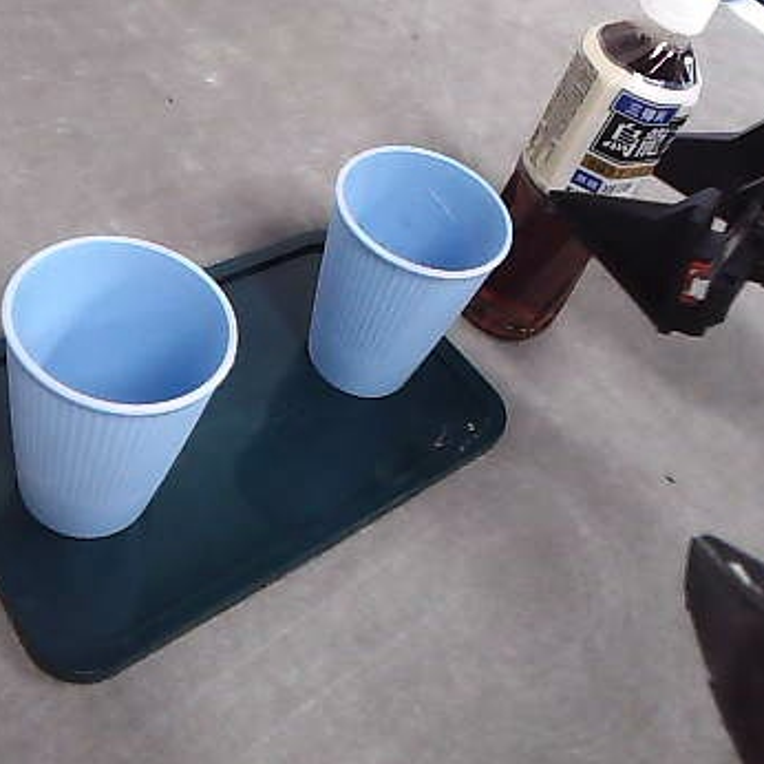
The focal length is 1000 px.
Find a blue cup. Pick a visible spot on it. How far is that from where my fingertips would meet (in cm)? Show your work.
Where the fingertips would meet: at (329, 572), depth ≈ 12.3 cm
Blue cup: at (120, 330), depth ≈ 40.7 cm
Forward = object depth - fingertip depth = 40.7 - 12.3 = 28.4 cm
Right of the fingertips ≈ -8.3 cm
Down from the fingertips ≈ -3.0 cm
Distance = √(forward² + right² + down²) = √(28.4² + (-8.3)² + (-3.0)²) = 29.7 cm
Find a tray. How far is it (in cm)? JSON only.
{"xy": [292, 462], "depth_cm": 47.2}
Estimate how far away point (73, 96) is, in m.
0.605
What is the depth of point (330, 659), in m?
0.418
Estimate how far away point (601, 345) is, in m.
0.592
